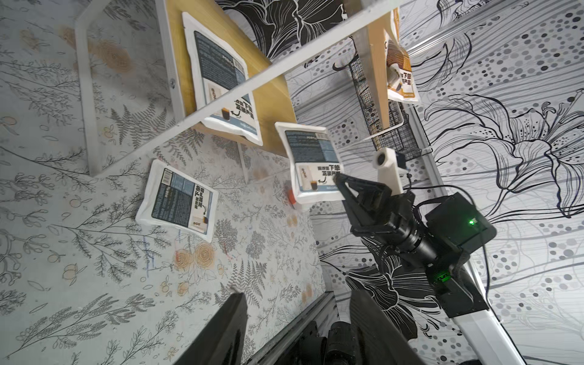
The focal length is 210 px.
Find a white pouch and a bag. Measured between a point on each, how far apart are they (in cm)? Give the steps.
White pouch: pixel (179, 203), depth ≈ 32.4 cm
Bag: pixel (315, 164), depth ≈ 30.1 cm
Difference across the image ≈ 21.9 cm
Depth difference = 32.4 - 30.1 = 2.3 cm
Total distance = √(difference across the image² + depth difference²) = √(21.9² + 2.3²) = 22.0 cm
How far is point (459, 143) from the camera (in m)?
0.693
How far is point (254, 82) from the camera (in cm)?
16.1
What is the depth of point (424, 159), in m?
0.707
